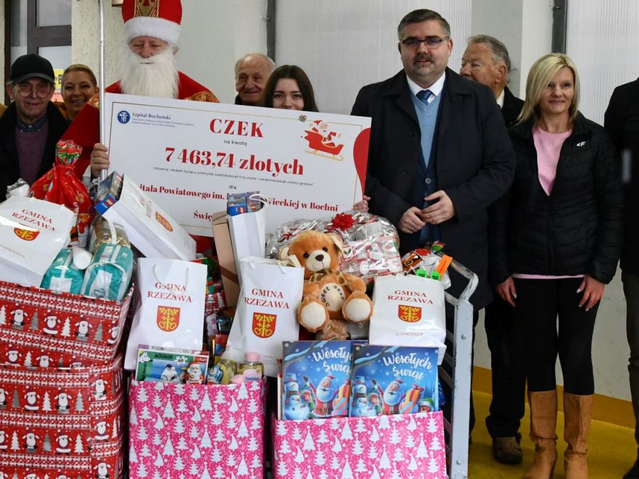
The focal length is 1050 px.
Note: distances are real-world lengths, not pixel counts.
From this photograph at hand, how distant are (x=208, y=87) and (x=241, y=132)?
3507 mm

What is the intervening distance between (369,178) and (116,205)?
1.00 m

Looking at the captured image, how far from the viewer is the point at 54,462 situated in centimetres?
271

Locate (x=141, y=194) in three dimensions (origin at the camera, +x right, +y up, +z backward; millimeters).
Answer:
(-501, 125, -2919)

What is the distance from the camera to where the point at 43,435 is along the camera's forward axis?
2700 mm

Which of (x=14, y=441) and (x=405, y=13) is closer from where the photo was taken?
(x=14, y=441)

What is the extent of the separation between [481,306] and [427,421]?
89cm

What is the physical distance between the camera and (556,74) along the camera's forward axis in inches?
143

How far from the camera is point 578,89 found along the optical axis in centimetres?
373

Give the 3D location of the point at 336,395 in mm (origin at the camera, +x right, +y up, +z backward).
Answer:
(43, -399, -2726)

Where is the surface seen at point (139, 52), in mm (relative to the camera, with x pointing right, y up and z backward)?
(-676, 703, -3884)

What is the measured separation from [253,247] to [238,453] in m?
0.56

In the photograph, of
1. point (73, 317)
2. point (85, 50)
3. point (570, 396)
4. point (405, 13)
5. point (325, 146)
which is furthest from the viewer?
point (85, 50)

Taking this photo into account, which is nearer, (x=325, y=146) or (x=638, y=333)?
(x=325, y=146)

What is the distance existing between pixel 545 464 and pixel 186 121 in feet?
6.10

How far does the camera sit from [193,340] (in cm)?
276

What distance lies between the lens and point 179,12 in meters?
4.19

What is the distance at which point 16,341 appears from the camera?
2.67 meters

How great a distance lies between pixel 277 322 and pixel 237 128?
673mm

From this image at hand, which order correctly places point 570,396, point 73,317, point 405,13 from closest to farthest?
point 73,317 < point 570,396 < point 405,13

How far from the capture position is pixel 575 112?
377 cm

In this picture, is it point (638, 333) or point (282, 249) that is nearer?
point (282, 249)

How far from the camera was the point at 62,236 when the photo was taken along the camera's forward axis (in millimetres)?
2712
